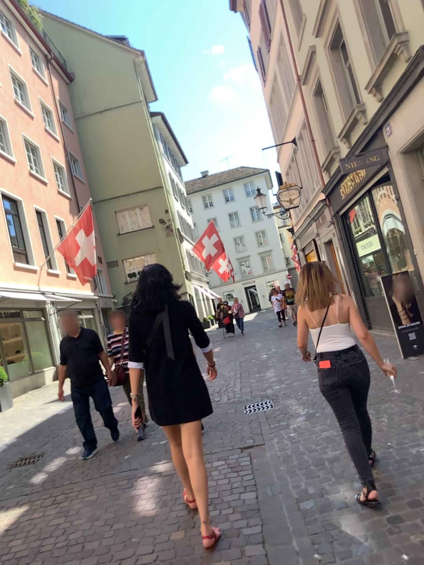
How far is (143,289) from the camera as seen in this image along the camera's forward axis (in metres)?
2.94

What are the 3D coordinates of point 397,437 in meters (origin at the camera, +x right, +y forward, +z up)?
(1.48, 3.77, -1.26)

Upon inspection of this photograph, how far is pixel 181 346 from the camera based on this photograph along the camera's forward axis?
9.51ft

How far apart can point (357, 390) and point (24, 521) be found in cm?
272

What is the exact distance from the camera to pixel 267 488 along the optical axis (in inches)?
133

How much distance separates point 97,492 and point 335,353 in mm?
2415

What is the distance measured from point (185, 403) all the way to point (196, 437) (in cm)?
23

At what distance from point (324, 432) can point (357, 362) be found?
1570 millimetres

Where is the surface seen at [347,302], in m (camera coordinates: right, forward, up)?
(0.88, 3.07, -0.14)

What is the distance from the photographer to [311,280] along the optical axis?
3082 millimetres

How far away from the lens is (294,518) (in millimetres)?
2850

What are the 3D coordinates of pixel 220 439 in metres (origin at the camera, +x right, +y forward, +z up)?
(0.08, 4.75, -1.60)

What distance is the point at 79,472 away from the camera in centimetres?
467

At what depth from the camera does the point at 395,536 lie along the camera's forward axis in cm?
239

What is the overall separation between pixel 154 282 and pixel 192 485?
4.12 ft

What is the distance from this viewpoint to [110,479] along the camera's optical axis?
428 cm

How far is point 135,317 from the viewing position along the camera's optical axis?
2988mm
